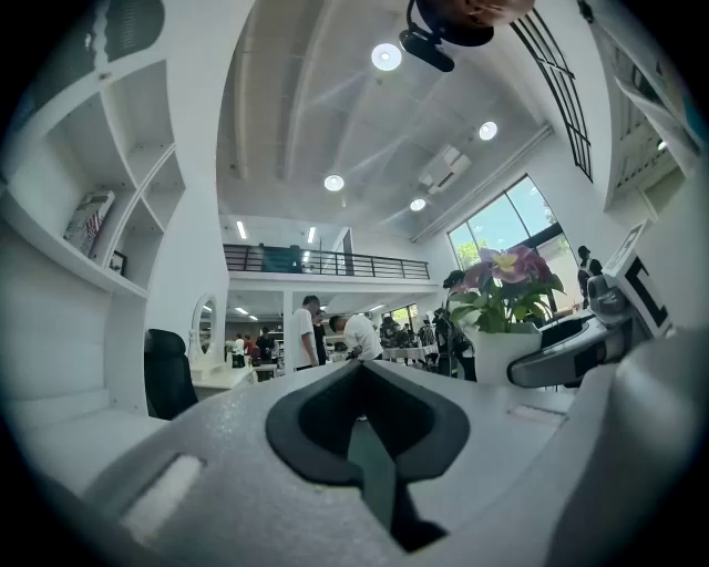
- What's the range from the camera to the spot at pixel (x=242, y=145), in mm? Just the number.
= 3124
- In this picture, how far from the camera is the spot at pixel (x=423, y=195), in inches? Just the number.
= 200.1
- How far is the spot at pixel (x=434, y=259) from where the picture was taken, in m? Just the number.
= 5.834
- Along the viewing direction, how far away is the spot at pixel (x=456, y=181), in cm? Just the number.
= 441.0
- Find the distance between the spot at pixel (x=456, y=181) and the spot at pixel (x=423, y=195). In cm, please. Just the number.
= 118.4
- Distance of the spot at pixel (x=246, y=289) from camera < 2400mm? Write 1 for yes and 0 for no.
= 0
